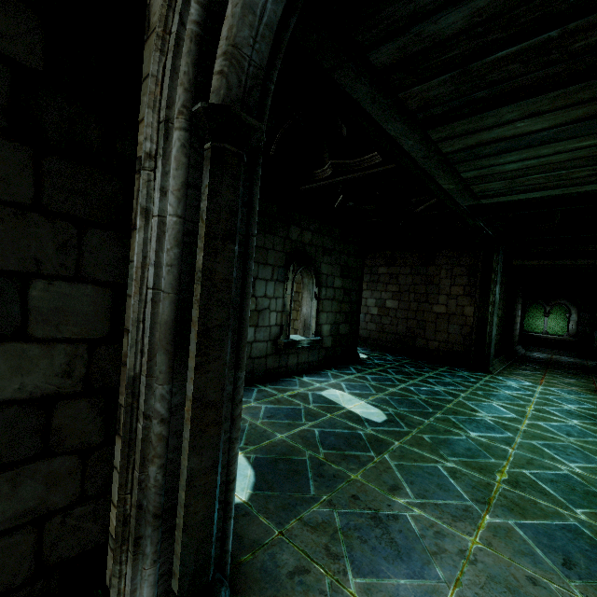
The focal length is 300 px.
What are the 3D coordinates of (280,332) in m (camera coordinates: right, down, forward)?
(-0.45, 0.84, 7.34)

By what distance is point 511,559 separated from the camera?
8.32 feet

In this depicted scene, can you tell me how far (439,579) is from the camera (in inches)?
90.3

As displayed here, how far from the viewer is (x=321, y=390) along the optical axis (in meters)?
6.66

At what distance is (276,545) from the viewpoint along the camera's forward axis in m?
2.49

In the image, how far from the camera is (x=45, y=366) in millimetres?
1744

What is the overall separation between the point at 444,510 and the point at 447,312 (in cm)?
908

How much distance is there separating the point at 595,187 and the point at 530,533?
5.66m

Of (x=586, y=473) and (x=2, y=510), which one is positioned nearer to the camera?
(x=2, y=510)

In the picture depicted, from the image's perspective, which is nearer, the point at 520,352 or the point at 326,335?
the point at 326,335

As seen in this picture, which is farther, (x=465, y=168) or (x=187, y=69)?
(x=465, y=168)

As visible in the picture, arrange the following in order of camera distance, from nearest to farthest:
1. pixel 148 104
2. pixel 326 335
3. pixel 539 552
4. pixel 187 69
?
pixel 187 69 < pixel 148 104 < pixel 539 552 < pixel 326 335

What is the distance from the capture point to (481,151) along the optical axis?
4.32m

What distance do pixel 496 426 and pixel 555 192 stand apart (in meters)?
4.46

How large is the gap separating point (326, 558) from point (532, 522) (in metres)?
2.20

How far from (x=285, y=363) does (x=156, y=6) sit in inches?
263

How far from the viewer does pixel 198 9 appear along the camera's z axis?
60.4 inches

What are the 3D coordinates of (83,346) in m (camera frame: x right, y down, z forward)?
(-1.34, 0.30, 1.86)

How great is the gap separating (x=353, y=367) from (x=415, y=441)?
4615 millimetres

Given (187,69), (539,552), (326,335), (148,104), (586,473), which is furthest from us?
(326,335)

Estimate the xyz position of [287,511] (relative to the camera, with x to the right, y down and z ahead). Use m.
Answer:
(-0.10, 2.06, 2.88)

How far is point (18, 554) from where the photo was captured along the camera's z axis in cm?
171

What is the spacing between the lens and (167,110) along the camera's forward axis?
5.48 feet
